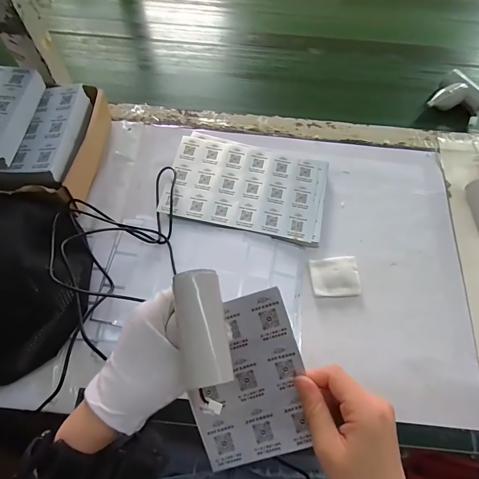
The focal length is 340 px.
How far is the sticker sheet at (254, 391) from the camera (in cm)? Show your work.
Edge pixels: (227, 301), (266, 459)
Physical size ~ 13.6 cm
Size in pixels = sqrt((266 - 227)**2 + (459 - 301)**2) = 163 px
Depth = focal length * physical size / size in pixels = 340 * 13.6 / 163 = 28.4 cm
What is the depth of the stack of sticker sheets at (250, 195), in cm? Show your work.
Edge pixels: (172, 167), (323, 200)
Physical size ~ 21.8 cm
Size in pixels = sqrt((323 - 172)**2 + (200 - 167)**2) = 155 px
Depth = focal length * physical size / size in pixels = 340 * 21.8 / 155 = 47.8 cm
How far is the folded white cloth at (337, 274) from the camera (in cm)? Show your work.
Edge pixels: (310, 276), (359, 276)
Physical size ~ 6.2 cm
Size in pixels = 359 - 310 = 49 px
Depth = focal length * physical size / size in pixels = 340 * 6.2 / 49 = 43.0 cm
